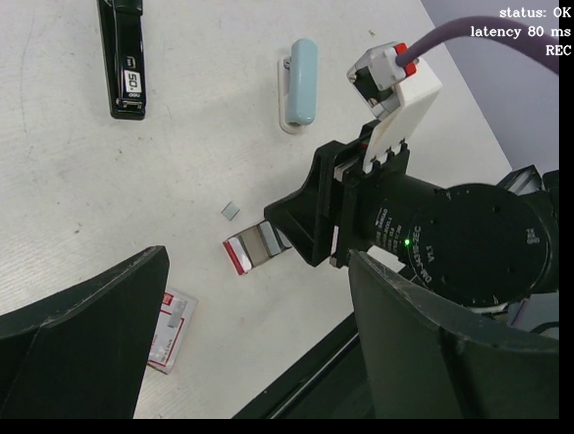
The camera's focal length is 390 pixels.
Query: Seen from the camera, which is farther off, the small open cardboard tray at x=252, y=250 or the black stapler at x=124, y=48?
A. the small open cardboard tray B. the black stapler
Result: A
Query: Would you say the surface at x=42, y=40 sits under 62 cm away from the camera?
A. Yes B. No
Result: A
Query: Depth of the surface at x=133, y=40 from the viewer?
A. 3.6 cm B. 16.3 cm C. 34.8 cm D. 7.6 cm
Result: C
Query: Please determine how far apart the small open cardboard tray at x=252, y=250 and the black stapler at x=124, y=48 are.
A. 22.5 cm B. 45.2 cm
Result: A
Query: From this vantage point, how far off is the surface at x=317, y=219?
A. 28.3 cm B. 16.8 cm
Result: A
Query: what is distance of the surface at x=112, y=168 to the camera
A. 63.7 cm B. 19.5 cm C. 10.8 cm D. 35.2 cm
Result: D
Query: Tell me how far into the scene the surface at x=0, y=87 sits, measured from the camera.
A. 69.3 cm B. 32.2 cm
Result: B
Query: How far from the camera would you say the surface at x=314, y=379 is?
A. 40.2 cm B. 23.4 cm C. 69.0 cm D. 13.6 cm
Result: A
